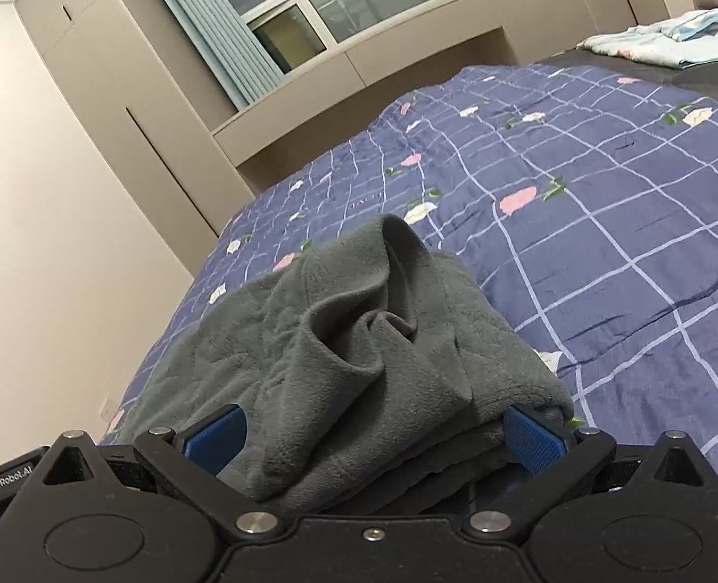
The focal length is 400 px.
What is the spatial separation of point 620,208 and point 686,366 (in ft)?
0.489

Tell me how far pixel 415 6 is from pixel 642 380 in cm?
245.5

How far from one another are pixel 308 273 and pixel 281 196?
864 mm

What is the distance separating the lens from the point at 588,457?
0.230ft

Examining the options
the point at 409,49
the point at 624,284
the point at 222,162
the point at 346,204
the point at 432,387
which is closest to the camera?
the point at 432,387

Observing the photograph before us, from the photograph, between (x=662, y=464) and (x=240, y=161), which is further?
(x=240, y=161)

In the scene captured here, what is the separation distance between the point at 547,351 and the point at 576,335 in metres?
0.019

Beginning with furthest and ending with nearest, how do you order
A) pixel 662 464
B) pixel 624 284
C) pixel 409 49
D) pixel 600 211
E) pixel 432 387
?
pixel 409 49 → pixel 600 211 → pixel 624 284 → pixel 432 387 → pixel 662 464

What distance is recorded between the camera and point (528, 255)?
0.884ft

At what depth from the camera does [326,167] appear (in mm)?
1031

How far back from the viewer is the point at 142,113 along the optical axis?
1.518 metres

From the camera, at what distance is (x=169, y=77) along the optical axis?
1.446 metres

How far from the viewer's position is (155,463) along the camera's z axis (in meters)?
0.069

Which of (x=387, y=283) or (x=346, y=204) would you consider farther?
(x=346, y=204)

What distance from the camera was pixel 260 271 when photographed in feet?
2.045

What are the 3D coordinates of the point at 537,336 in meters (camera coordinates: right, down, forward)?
(0.103, 0.026, 0.213)

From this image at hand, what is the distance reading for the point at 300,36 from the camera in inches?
75.89

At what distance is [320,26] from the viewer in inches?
74.83

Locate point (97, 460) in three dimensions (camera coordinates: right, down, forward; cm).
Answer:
(-5.6, 3.5, 6.6)

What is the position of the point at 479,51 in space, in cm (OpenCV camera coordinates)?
(53.1, -109.7, 151.4)

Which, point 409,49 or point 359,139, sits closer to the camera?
point 359,139

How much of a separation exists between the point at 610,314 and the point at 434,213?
26.5 cm

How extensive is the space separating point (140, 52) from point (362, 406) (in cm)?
194.2
